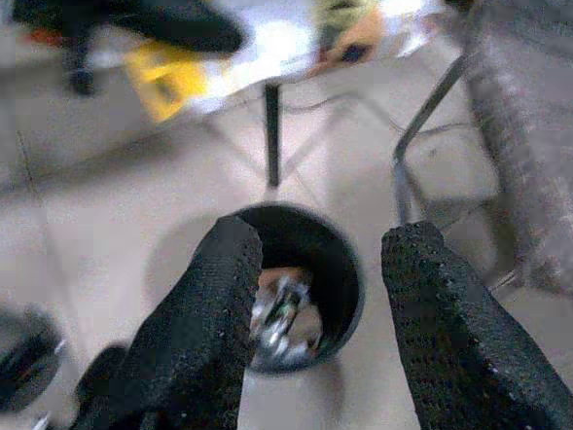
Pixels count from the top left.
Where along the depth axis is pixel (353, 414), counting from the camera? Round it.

The camera is 68 cm from pixel (353, 414).

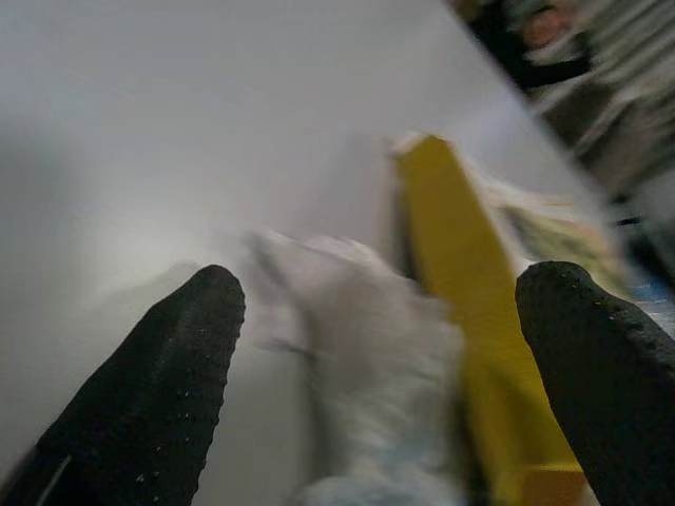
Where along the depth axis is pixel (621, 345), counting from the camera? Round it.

The camera is 7 cm from pixel (621, 345).

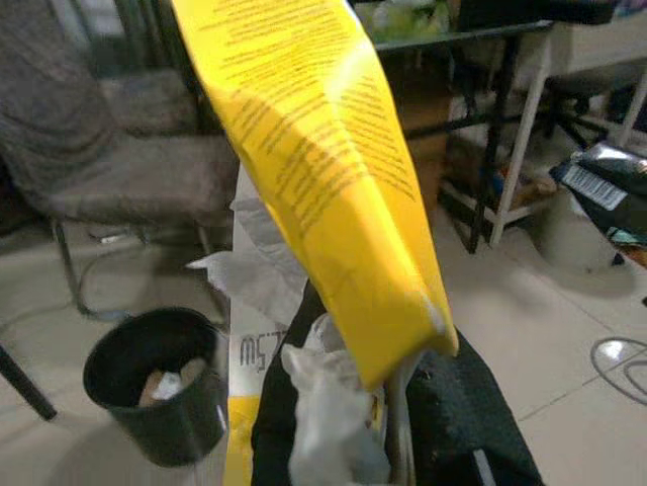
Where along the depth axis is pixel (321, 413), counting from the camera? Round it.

The camera is 7 cm from pixel (321, 413).

